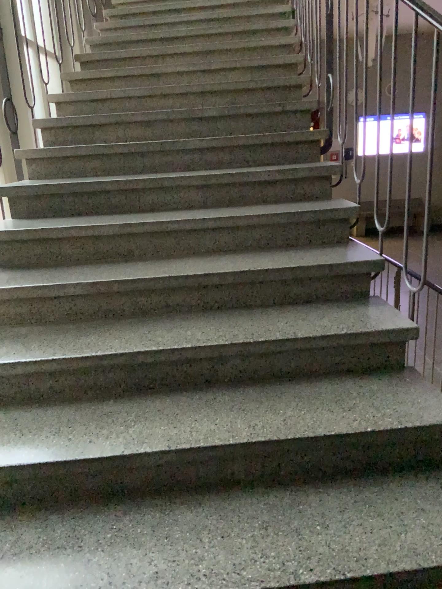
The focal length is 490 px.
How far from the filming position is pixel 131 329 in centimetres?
170

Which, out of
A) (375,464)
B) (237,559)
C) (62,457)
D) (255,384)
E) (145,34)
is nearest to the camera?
(237,559)

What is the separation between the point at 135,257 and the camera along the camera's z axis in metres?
2.03

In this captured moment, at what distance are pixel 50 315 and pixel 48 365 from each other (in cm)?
32

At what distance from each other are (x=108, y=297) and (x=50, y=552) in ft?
2.87

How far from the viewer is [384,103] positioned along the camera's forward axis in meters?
1.71

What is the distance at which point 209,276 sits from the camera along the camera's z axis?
182 cm

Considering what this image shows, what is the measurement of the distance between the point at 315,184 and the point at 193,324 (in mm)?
1045

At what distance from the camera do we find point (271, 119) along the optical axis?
107 inches

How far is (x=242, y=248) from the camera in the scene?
206 cm

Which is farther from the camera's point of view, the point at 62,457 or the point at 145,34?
the point at 145,34

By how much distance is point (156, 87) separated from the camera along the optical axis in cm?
310

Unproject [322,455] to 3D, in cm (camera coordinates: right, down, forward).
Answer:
(28, 46, 135)

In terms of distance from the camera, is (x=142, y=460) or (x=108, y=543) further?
(x=142, y=460)

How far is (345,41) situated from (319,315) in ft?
4.03

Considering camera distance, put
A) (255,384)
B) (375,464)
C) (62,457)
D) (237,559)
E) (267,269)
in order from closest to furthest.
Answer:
1. (237,559)
2. (62,457)
3. (375,464)
4. (255,384)
5. (267,269)

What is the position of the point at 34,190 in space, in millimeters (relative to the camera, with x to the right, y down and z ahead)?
(-872, -457, 2293)

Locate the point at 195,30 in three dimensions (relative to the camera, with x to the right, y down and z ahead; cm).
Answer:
(-19, -205, 387)

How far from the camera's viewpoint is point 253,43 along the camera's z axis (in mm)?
3523

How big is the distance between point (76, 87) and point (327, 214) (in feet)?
6.87

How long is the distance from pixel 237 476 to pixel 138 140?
195 cm

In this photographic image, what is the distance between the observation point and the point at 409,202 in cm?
163

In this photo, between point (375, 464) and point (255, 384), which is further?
point (255, 384)
